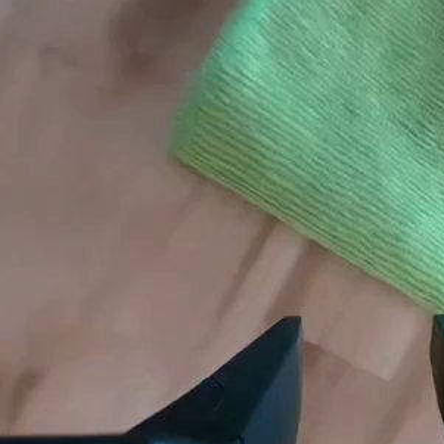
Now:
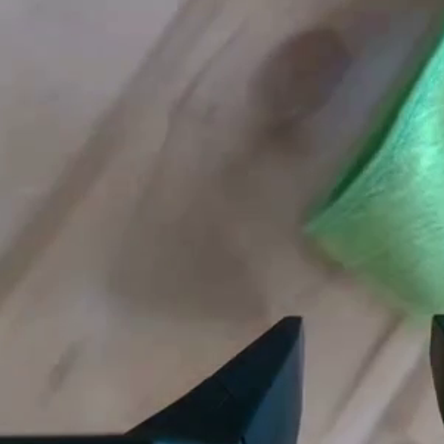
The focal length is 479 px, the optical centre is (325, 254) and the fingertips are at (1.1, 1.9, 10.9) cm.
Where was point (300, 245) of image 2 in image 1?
[166, 163]
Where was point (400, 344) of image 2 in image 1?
[275, 246]
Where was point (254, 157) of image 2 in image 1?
[116, 88]
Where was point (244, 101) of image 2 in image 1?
[103, 40]
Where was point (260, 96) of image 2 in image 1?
[117, 35]
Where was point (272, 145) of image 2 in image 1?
[133, 78]
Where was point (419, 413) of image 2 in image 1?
[305, 311]
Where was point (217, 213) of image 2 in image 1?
[88, 139]
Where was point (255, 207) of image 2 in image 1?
[122, 132]
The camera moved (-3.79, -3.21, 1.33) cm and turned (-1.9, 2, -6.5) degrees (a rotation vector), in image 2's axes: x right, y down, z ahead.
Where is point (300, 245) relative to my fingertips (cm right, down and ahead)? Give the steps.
Same point in image 1: (166, 163)
Lens distortion: small
With the camera's turn undone = (166, 163) rotated by (1.9, -2, 6.5) degrees = (158, 126)
Shift in x = 158 - 300 = -142 px
Pixels from centre = 158 - 325 = -167 px
Depth = (focal length * move right - pixels from centre * move ahead) / shift = (479 * (-3.79) - (-167) * 1.33) / (-142) = (-1815.41 - (-222.11)) / (-142) = -1593.3 / (-142) = 11.2 cm
Right of the camera = (x - centre x) * depth / focal length = (300 - 325) * 11.2 / 479 = -0.6 cm
Down from the camera = (y - centre y) * depth / focal length = (245 - 254) * 11.2 / 479 = -0.2 cm
Offset = (right, down, depth) - fingertips = (-0.6, -0.2, 11.2) - (1.1, 1.9, 10.9) = (-1.7, -2.1, 0.3) cm
Would the fingertips close on that exact spot? maybe
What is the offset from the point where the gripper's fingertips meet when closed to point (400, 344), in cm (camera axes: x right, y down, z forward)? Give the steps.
Same point in image 1: (275, 246)
Lens distortion: small
With the camera's turn undone = (275, 246) rotated by (1.9, -2, 6.5) degrees = (260, 223)
Shift in x = 260 - 400 = -140 px
Pixels from centre = 260 - 325 = -65 px
Depth = (focal length * move right - pixels from centre * move ahead) / shift = (479 * (-3.79) - (-65) * 1.33) / (-140) = (-1815.41 - (-86.45)) / (-140) = -1728.96 / (-140) = 12.3 cm
Right of the camera = (x - centre x) * depth / focal length = (400 - 325) * 12.3 / 479 = 1.9 cm
Down from the camera = (y - centre y) * depth / focal length = (344 - 254) * 12.3 / 479 = 2.3 cm
Offset = (right, down, depth) - fingertips = (1.9, 2.3, 12.3) - (1.1, 1.9, 10.9) = (0.8, 0.4, 1.4) cm
Would the fingertips close on that exact spot? maybe
